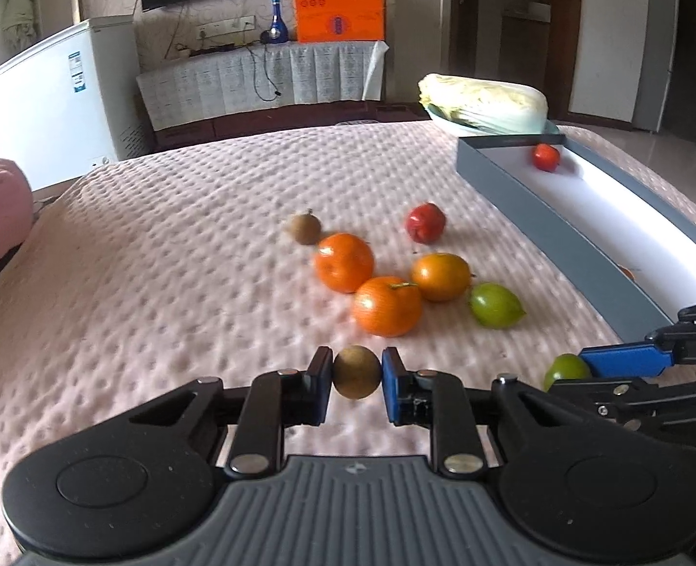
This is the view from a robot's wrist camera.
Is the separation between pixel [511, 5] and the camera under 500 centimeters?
Yes

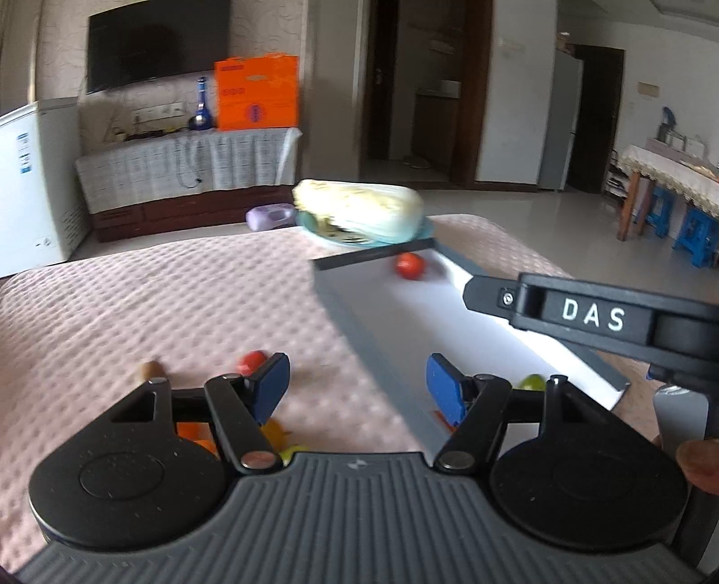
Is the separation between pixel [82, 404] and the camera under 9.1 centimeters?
No

